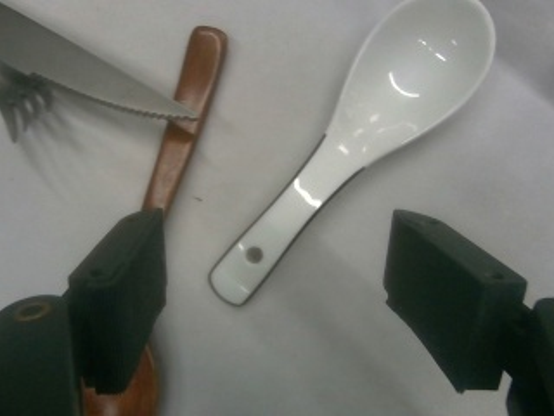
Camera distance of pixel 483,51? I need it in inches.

5.5 inches

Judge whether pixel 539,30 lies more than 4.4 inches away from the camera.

yes

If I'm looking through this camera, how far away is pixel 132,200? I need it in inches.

5.7 inches

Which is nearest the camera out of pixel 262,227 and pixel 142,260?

pixel 142,260

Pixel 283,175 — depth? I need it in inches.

5.8 inches

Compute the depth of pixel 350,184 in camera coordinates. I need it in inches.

5.8 inches

